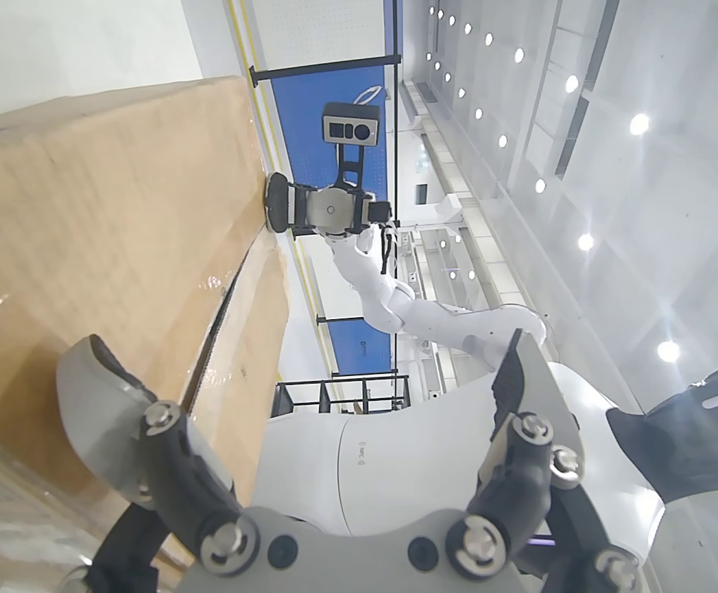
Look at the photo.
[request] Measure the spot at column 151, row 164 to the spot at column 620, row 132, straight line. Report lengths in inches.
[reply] about 212.2 in
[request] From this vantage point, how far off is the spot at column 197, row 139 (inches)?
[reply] about 7.8 in
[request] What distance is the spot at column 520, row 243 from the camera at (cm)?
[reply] about 549.6 cm
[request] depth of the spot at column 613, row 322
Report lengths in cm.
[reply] about 407.7 cm
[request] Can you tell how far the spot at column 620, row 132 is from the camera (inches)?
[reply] about 156.2 in
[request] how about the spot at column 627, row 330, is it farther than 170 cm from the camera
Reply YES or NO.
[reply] YES
